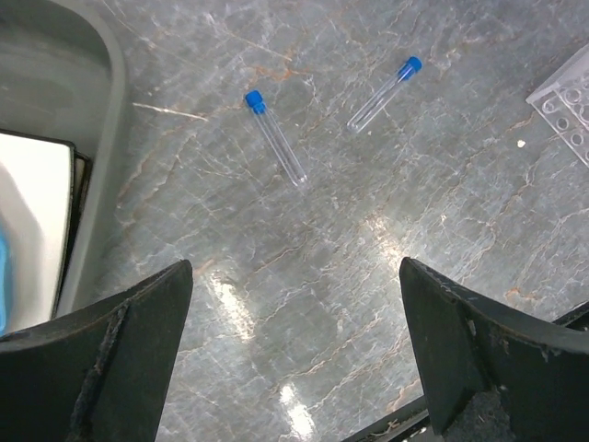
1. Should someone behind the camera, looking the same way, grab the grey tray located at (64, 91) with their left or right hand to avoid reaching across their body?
left
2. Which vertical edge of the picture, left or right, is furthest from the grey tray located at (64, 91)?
right
